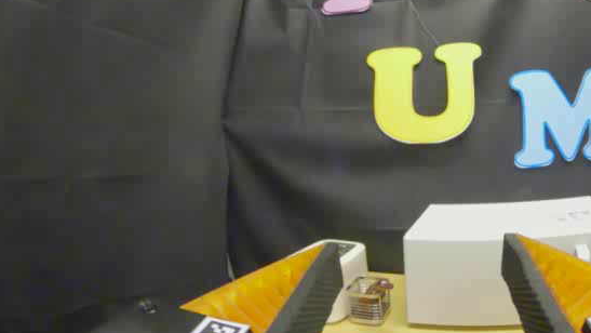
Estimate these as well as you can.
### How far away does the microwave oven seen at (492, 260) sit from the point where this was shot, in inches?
The camera is 21.9in from the microwave oven seen at (492, 260).

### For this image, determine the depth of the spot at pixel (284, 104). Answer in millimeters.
I'd say 1125mm.

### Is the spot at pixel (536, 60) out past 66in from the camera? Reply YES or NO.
NO

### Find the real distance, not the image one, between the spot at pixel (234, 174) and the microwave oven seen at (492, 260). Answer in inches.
Straight line: 34.2in.

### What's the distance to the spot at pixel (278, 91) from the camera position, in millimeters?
Roughly 1137mm.

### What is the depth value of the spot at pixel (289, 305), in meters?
The spot at pixel (289, 305) sits about 0.110m away.

